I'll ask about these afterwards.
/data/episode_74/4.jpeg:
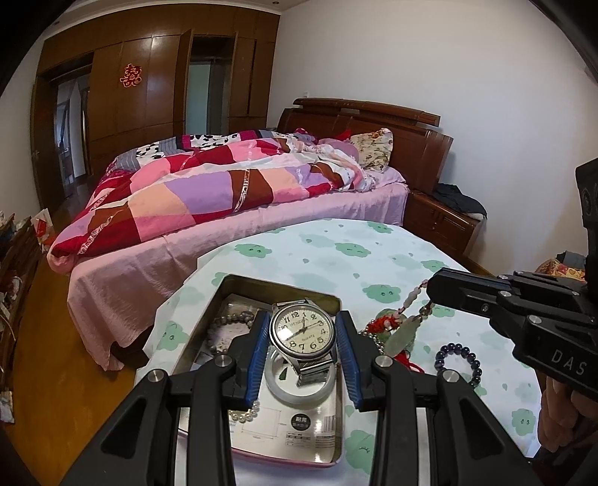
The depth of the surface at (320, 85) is 2.091 m.
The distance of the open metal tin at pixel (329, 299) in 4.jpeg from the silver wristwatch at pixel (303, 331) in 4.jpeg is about 0.169 m.
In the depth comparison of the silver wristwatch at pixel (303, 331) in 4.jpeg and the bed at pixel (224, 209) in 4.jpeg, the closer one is the silver wristwatch.
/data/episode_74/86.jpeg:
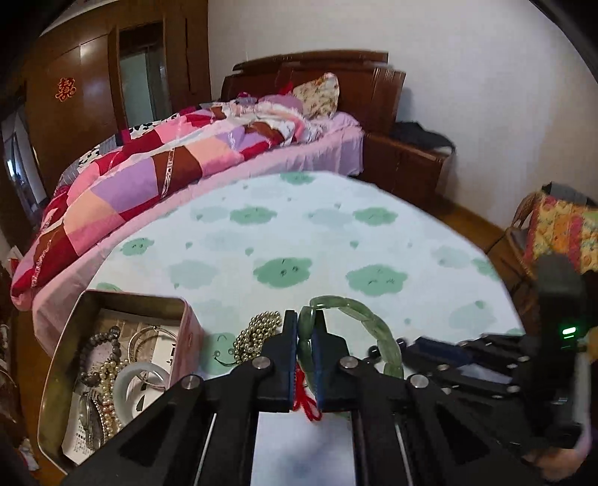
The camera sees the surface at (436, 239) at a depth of 0.290 m.
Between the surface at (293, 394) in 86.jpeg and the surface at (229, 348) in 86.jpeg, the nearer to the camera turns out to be the surface at (293, 394) in 86.jpeg.
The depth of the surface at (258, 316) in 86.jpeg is 0.216 m.
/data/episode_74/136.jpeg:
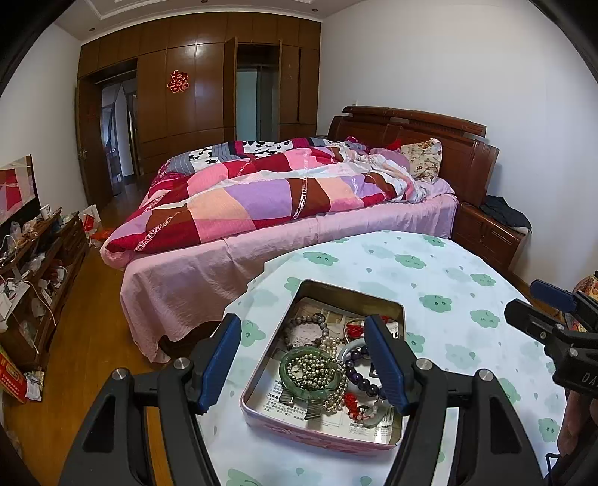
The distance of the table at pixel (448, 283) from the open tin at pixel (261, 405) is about 0.388 m.
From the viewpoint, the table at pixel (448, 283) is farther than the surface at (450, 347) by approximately 0.112 m.
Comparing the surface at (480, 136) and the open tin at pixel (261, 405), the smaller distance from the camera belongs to the open tin at pixel (261, 405).
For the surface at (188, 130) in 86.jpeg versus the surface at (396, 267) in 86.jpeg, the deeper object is the surface at (188, 130) in 86.jpeg.
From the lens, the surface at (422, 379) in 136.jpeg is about 0.064 m away.
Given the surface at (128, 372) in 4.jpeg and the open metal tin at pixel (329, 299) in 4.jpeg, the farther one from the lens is the surface at (128, 372) in 4.jpeg.
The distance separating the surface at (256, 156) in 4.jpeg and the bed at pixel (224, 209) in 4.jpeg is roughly 0.479 m.
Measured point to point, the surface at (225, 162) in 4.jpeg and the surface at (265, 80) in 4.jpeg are 2.730 m apart.
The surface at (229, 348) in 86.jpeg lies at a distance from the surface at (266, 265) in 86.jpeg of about 0.107 m.
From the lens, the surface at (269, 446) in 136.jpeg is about 0.165 m away.
